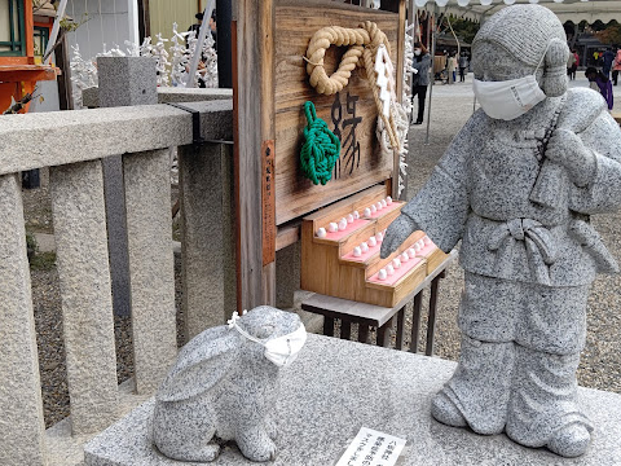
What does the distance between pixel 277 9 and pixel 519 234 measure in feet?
4.31

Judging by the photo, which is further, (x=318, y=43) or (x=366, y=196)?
(x=366, y=196)

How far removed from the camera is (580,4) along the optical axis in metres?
12.7

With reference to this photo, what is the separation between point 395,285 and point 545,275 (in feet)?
3.24

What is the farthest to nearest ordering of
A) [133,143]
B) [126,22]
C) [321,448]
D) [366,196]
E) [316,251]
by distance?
[126,22] > [366,196] > [316,251] > [133,143] > [321,448]

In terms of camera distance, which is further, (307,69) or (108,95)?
(108,95)

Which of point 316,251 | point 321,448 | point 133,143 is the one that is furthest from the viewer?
point 316,251

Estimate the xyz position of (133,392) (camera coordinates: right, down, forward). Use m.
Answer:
(-0.74, 0.67, 2.73)

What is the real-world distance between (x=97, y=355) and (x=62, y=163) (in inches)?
28.9

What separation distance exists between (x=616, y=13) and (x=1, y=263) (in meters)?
14.3

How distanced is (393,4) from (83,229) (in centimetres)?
237

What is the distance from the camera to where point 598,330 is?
4.33 metres

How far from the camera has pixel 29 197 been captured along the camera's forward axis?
7421mm

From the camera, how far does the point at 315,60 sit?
2766mm

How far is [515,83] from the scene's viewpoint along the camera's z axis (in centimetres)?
173

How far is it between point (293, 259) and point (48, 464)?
1.95 m

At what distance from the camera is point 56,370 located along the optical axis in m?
3.68

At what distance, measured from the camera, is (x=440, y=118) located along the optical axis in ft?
47.4

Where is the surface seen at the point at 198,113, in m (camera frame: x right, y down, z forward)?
(-0.46, -0.49, 2.68)

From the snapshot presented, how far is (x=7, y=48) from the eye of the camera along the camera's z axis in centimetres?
343

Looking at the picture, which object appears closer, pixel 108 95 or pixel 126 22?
pixel 108 95

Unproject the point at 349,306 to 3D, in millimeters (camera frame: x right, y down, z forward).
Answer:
(172, 318, 2827)

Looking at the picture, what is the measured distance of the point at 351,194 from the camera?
134 inches
